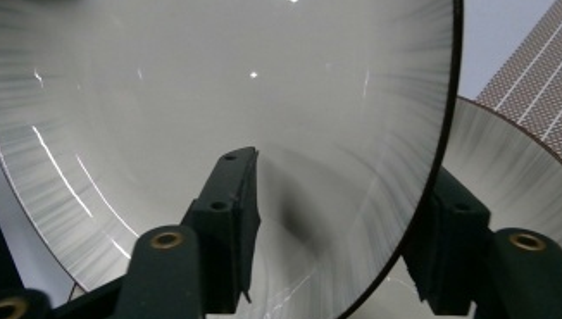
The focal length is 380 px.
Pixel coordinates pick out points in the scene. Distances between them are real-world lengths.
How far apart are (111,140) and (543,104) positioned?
201 millimetres

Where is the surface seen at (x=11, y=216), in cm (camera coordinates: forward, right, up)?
(25.0, -17.8, -3.8)

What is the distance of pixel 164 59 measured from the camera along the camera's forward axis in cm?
13.3

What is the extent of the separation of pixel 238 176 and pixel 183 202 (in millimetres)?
58

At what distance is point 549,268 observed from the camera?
6.0 centimetres

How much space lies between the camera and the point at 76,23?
13.7 centimetres

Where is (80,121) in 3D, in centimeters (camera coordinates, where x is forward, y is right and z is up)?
(15.0, -8.0, 1.5)

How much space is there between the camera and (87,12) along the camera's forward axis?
135 mm

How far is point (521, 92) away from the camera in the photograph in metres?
0.19

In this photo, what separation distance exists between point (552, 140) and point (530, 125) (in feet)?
0.04

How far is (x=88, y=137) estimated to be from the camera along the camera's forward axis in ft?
0.49

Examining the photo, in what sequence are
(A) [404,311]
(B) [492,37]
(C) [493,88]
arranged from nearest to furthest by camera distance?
(A) [404,311]
(C) [493,88]
(B) [492,37]

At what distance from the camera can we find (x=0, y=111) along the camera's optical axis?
145mm

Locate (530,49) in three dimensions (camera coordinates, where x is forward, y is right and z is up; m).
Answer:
(0.209, 0.142, 0.063)

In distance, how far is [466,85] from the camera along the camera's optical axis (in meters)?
0.21

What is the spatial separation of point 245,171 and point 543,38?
0.21 m

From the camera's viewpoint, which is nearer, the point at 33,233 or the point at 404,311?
the point at 404,311

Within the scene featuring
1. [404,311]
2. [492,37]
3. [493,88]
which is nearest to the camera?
[404,311]

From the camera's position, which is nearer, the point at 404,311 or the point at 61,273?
the point at 404,311

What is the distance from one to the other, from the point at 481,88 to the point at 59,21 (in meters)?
0.20

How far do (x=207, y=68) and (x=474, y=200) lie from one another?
9.3 cm

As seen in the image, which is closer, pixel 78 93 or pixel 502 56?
pixel 78 93

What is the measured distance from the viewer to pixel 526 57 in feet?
0.68
